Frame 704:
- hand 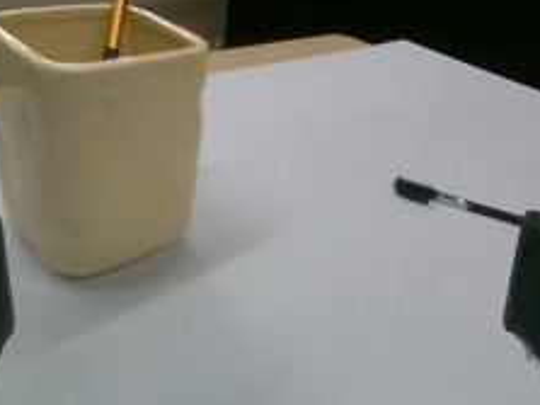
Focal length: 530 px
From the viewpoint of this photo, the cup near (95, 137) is 204 mm away.
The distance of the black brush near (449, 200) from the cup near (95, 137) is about 257 mm.
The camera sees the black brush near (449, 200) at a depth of 375 mm.
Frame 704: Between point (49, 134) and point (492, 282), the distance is 247 mm.
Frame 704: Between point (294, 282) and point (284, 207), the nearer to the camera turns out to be point (294, 282).
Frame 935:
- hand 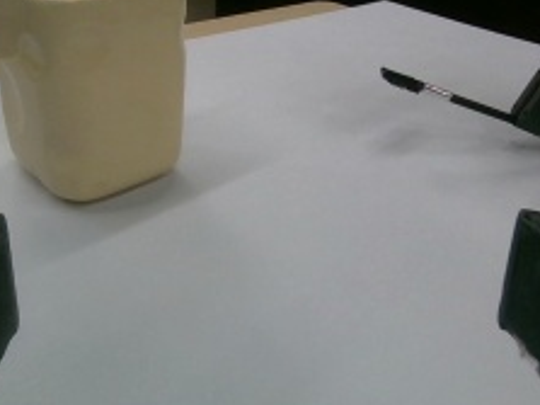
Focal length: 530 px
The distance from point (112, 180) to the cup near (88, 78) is 61 mm.
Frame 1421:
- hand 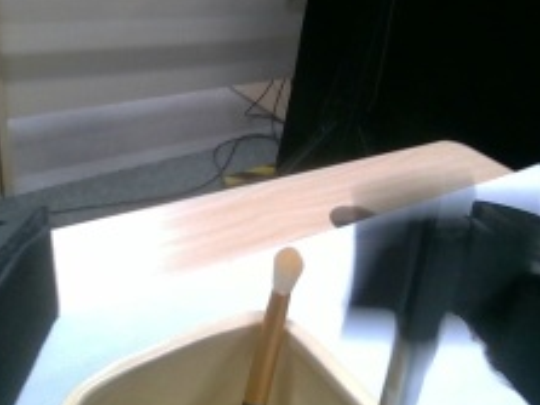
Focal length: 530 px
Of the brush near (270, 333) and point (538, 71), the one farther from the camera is point (538, 71).
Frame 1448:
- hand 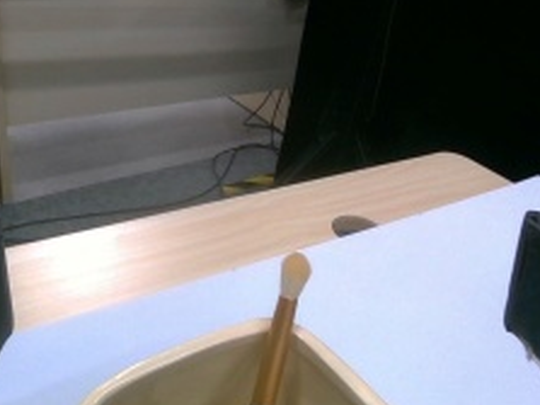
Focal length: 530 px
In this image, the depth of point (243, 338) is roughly 165 mm.
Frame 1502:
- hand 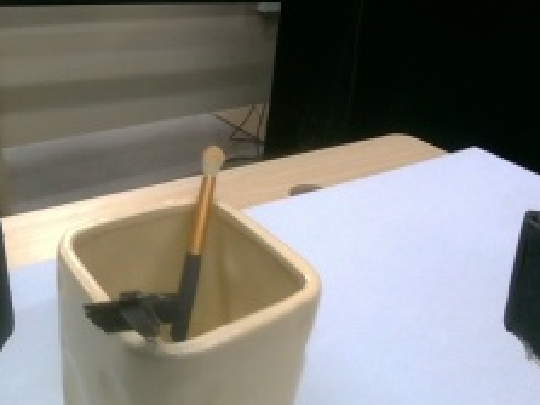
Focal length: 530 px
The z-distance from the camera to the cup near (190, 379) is 164 mm.
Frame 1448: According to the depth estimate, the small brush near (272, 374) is 162 mm from the camera.
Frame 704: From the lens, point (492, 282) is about 308 mm away.
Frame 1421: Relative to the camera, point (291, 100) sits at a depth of 1444 mm.
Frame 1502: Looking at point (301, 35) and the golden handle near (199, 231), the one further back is point (301, 35).
